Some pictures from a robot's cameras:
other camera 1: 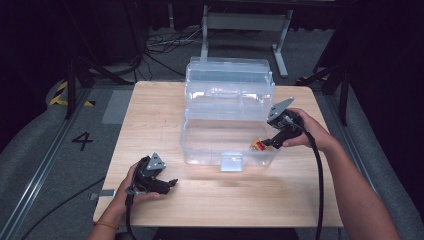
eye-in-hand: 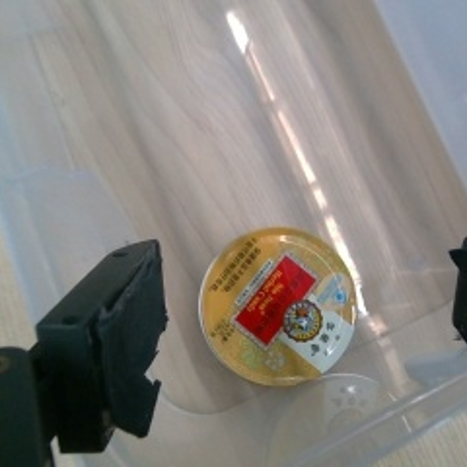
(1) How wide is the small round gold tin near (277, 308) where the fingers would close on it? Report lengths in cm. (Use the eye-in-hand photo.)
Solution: 6.9
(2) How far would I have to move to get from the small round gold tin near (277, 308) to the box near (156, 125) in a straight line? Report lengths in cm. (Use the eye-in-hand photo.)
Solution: 11.3
